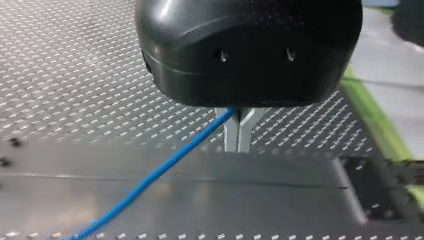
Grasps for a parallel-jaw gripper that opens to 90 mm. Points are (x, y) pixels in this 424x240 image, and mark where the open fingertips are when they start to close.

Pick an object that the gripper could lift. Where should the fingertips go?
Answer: [[164, 158], [180, 173]]

